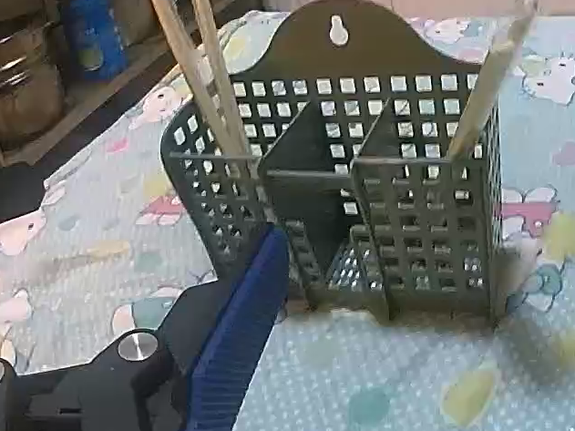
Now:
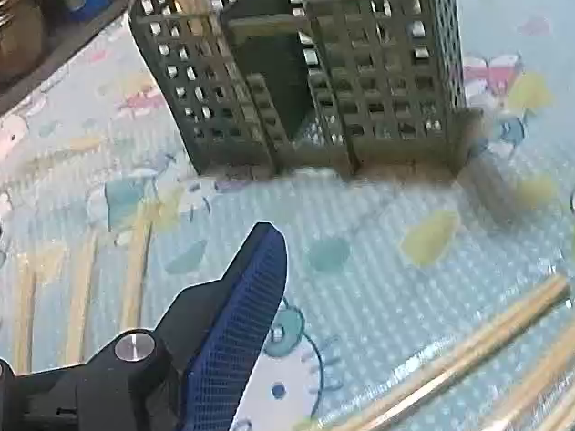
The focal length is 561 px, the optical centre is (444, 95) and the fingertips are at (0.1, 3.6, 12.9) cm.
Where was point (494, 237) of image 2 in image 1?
[532, 396]
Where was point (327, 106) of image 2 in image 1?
[363, 241]
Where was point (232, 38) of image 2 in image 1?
[271, 186]
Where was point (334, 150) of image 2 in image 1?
[372, 295]
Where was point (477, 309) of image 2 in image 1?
out of view
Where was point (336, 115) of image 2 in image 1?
[374, 260]
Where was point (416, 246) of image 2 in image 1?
[457, 404]
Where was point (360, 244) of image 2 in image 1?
[400, 398]
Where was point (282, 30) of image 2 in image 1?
[324, 187]
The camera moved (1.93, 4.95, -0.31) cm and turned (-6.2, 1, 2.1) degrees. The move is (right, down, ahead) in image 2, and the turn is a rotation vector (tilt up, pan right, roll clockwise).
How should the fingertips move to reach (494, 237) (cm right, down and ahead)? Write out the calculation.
In image 1: (532, 396)
Lens distortion: too large to triangulate
Depth by eye ~ 25.5 cm
Right of the camera = (x - centre x) * depth / focal length = (494 - 444) * 25.5 / 561 = 2.3 cm
Down from the camera = (y - centre y) * depth / focal length = (237 - 95) * 25.5 / 561 = 6.5 cm
From the fingertips = (right, down, depth) - fingertips = (2.3, 6.5, 25.5) - (0.1, 3.6, 12.9) = (2.2, 2.9, 12.6) cm
Between the fingers? no
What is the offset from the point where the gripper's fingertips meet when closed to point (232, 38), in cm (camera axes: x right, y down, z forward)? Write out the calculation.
In image 1: (271, 186)
Lens distortion: too large to triangulate
Depth by eye ~ 27.3 cm
Right of the camera ~ -10.9 cm
Down from the camera ~ -2.9 cm
From the fingertips = (right, down, depth) - fingertips = (-10.9, -2.9, 27.3) - (0.1, 3.6, 12.9) = (-11.0, -6.5, 14.4) cm
Between the fingers? no
